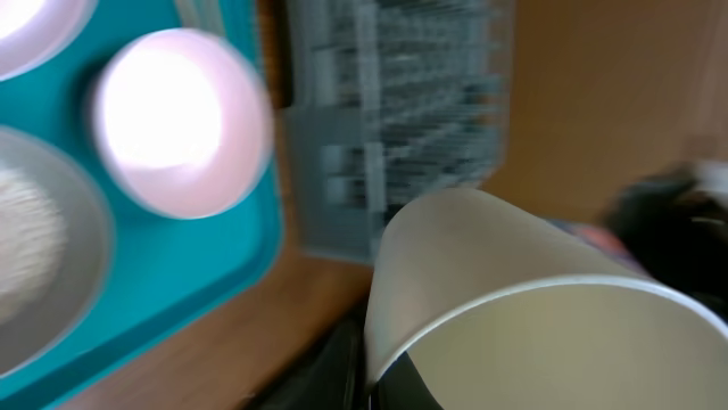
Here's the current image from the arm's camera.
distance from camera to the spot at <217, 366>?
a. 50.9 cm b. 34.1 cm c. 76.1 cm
b.
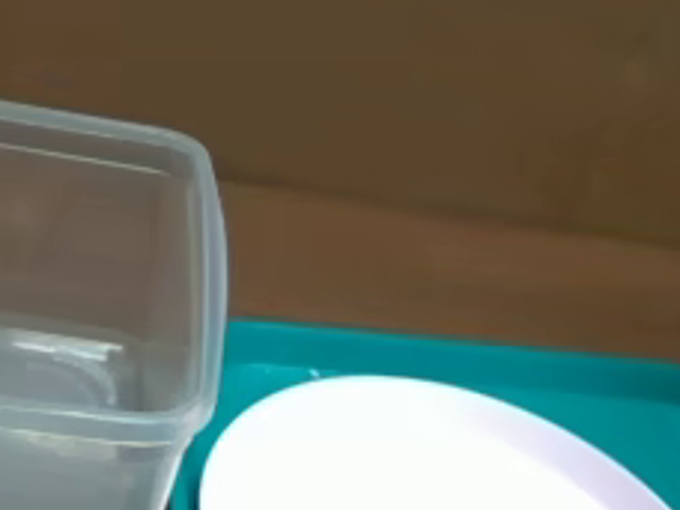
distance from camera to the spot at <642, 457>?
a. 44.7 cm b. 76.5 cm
a.
